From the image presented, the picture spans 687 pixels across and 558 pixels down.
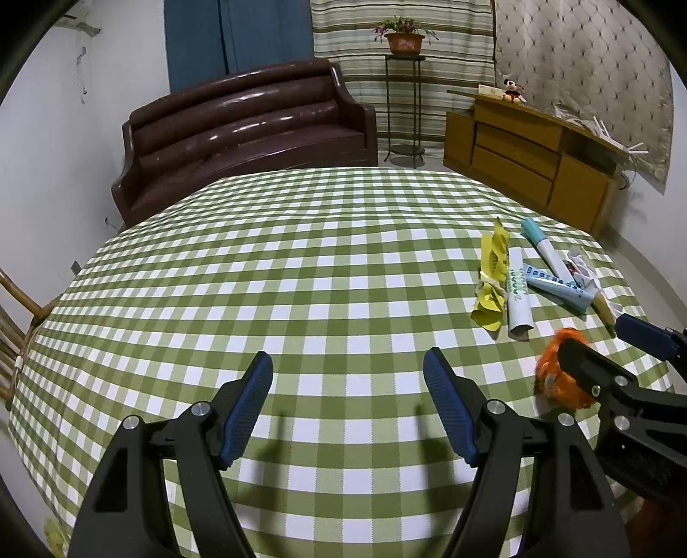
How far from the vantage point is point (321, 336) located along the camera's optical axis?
173 millimetres

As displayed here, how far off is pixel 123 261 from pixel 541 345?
473 mm

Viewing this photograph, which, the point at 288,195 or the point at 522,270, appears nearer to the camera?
the point at 522,270

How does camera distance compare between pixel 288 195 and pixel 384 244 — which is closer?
pixel 384 244

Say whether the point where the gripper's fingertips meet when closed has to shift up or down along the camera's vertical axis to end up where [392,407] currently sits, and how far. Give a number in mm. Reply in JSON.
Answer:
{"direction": "down", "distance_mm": 31}

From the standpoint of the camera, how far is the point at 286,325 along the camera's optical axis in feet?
0.60

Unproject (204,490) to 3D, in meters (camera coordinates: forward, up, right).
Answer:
(0.042, -0.047, -0.034)

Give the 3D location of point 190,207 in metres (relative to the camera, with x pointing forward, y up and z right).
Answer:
(0.381, 0.139, -0.269)

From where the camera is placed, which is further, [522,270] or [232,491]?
[522,270]

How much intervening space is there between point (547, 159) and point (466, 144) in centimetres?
67.9

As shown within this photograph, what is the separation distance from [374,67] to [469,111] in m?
0.88

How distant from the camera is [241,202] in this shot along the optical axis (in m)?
0.36

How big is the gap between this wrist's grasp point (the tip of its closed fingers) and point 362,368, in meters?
0.03

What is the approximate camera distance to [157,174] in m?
1.42

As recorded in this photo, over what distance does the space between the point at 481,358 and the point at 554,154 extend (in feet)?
5.12

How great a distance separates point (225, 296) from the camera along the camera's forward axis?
20.6cm

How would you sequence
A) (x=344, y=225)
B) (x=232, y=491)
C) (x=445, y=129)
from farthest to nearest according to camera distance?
(x=445, y=129)
(x=344, y=225)
(x=232, y=491)

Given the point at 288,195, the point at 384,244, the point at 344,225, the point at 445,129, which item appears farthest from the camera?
the point at 445,129

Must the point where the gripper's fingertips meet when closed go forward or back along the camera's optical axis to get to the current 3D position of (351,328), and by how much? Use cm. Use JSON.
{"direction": "forward", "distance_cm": 4.6}

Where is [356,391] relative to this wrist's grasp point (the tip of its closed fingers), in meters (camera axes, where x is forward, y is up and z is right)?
(0.014, -0.024, 0.005)

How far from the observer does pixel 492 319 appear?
16.2 centimetres

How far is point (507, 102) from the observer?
1.05 m

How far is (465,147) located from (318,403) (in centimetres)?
203.2

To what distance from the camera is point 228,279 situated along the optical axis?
0.22m

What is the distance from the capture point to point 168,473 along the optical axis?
10.0cm

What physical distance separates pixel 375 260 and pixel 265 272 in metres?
0.10

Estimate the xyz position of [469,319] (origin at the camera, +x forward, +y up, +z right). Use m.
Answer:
(0.171, -0.021, 0.085)
